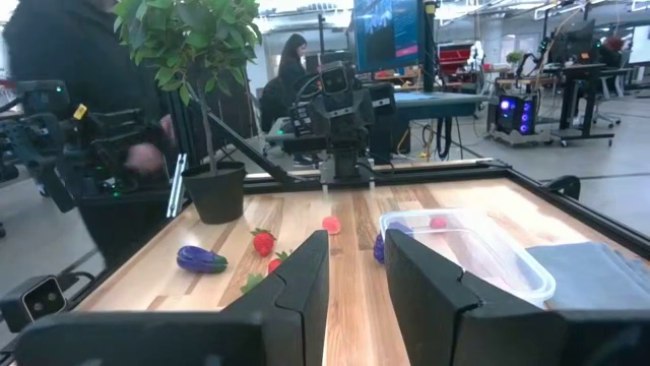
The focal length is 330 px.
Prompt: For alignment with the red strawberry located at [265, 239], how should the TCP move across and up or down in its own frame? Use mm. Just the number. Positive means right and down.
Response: [-104, 196]

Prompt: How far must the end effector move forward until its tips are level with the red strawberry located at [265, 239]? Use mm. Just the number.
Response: 341

